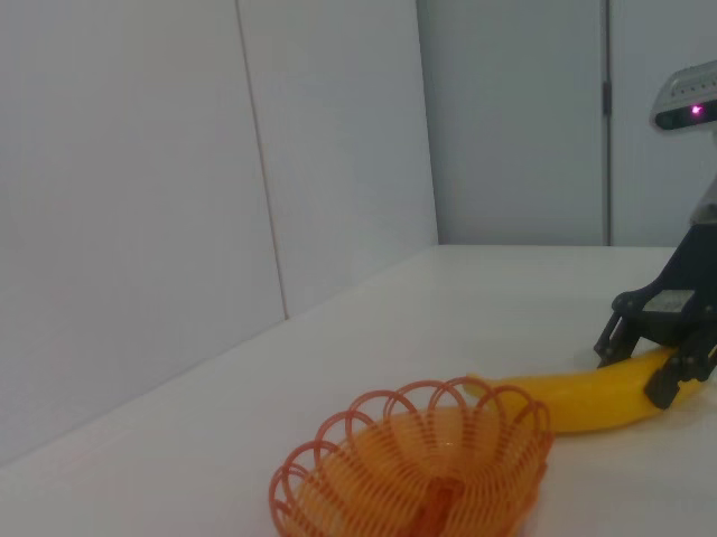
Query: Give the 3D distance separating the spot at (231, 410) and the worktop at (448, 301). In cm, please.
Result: about 29.6 centimetres
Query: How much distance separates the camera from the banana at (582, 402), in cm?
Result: about 43.2 centimetres
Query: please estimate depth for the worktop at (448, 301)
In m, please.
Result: about 0.744 metres
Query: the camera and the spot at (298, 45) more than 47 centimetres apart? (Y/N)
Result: Y
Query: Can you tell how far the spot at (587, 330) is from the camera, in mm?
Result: about 613 millimetres
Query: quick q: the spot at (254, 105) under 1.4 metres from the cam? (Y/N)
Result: Y
